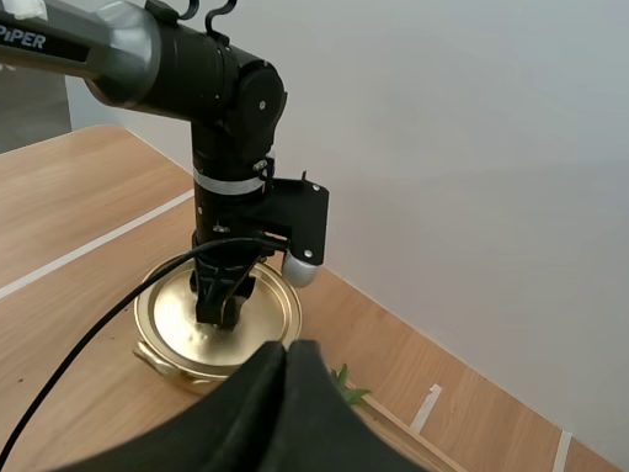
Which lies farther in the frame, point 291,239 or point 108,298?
point 108,298

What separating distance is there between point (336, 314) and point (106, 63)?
0.44m

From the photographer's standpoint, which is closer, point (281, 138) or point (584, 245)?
point (584, 245)

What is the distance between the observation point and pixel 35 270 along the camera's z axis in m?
0.57

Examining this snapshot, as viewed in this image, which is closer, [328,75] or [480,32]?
[480,32]

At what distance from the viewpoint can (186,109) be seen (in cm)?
31.1

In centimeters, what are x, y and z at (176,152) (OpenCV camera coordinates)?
(-21.8, -13.3, 77.0)

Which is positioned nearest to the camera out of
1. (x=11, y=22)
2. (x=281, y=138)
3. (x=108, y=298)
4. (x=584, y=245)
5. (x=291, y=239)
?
(x=11, y=22)

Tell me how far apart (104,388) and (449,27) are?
490 mm

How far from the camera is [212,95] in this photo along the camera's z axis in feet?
1.03

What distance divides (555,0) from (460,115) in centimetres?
13.0

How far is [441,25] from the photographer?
0.45 meters

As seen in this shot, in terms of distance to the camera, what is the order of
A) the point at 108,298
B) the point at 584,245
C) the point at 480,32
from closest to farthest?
the point at 480,32, the point at 584,245, the point at 108,298

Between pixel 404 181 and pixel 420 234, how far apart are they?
0.226 ft

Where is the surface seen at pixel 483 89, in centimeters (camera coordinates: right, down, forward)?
(16.4, -14.3, 45.1)

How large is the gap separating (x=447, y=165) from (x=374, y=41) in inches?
5.99

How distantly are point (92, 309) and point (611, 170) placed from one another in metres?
0.56

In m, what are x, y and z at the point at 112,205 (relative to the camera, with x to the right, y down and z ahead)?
(-0.280, -0.043, 0.680)

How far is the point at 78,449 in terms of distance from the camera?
0.44m

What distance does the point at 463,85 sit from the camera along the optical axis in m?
0.46

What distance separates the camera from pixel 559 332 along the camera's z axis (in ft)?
1.71

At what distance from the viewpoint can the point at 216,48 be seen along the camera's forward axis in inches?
12.20

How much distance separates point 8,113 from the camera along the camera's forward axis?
1.89 metres
